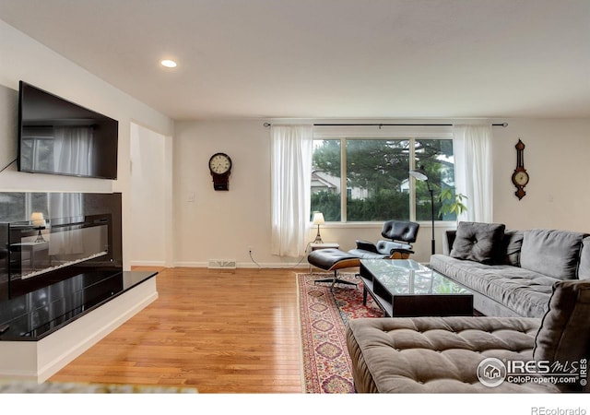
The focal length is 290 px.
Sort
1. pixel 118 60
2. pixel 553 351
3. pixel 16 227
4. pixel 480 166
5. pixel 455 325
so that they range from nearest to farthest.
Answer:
pixel 553 351
pixel 455 325
pixel 16 227
pixel 118 60
pixel 480 166

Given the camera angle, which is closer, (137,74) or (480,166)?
(137,74)

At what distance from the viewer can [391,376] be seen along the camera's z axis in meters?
1.03

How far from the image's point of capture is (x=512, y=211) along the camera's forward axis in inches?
178

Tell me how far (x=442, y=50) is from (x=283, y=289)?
2.84 m

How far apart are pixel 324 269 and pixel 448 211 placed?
8.22 ft

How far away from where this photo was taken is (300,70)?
2.72 m

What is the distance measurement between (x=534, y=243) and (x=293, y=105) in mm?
3025

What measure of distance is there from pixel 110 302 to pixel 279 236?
245 centimetres

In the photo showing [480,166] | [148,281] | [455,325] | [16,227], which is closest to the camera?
[455,325]

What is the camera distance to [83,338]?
2027 millimetres

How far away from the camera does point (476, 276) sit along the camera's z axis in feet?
8.55

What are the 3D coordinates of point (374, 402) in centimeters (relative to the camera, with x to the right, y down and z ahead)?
(14, 33, 49)

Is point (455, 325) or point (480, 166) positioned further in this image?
point (480, 166)

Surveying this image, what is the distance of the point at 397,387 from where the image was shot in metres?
0.96

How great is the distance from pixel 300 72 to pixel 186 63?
1028 millimetres

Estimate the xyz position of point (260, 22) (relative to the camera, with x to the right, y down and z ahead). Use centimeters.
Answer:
(-24, -126, 198)

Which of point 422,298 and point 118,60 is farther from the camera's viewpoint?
point 118,60

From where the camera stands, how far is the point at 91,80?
2797 mm

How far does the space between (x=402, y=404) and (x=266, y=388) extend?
134 cm

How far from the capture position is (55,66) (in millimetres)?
2389

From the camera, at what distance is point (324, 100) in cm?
356

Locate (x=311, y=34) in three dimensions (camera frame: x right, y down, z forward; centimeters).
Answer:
(12, -127, 212)
